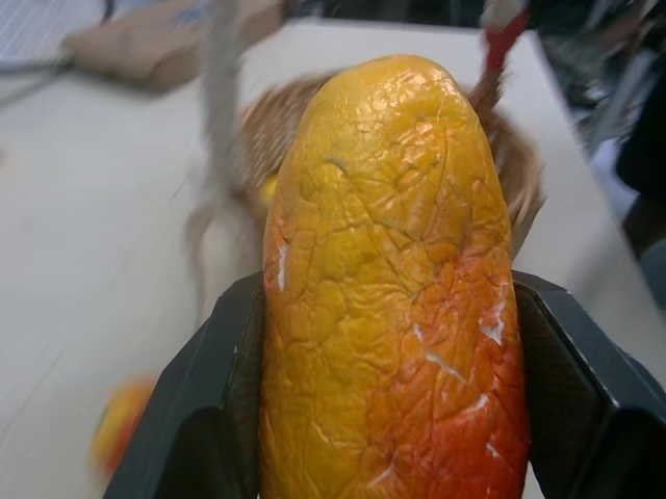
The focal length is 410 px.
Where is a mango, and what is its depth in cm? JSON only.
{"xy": [390, 290], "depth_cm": 6.6}
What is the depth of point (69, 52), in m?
0.561
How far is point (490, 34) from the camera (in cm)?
24.6
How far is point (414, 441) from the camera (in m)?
0.059
